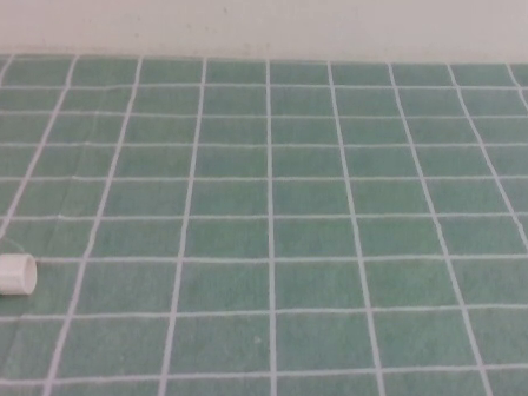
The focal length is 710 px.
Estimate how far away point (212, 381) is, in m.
0.30
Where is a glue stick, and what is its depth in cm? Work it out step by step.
Location: (2, 276)
Edges: (3, 253), (3, 295)
Apparent size = 295 − 253 = 42 px
Physical size ≈ 1.9 cm
Distance = focal length × physical size ÷ apparent size = 710 × 1.9 ÷ 42 = 32.1 cm
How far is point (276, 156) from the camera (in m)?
0.43
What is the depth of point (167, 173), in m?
0.41
